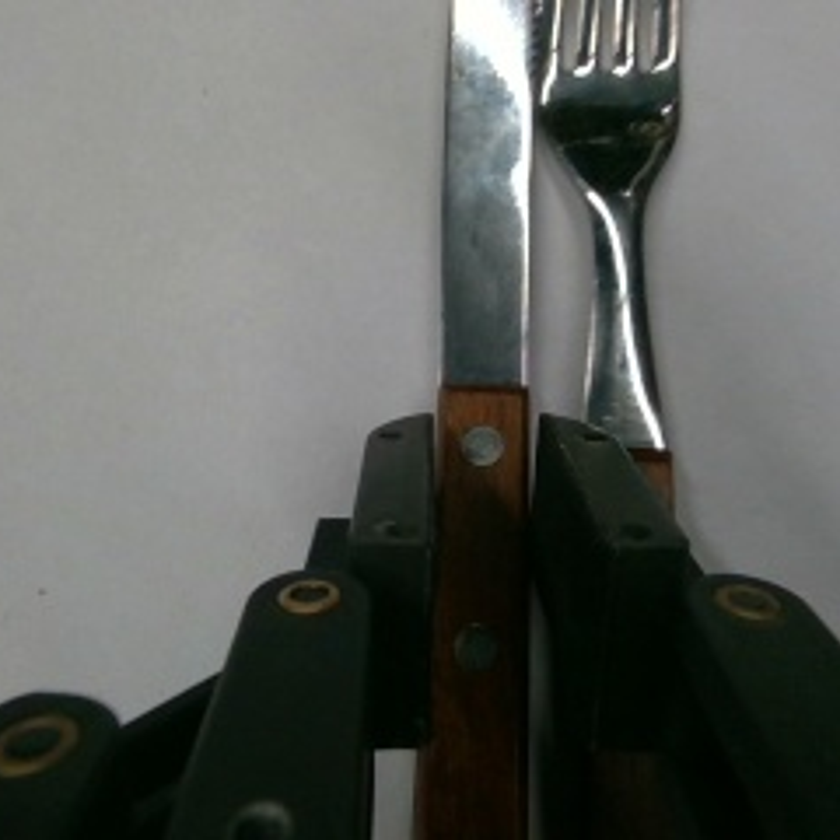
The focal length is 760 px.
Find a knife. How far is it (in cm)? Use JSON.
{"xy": [474, 757], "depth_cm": 8.7}
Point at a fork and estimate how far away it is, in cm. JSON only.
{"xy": [607, 85], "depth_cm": 12.3}
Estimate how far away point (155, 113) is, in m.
0.127
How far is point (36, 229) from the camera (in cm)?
12.4
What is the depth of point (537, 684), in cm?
9.2
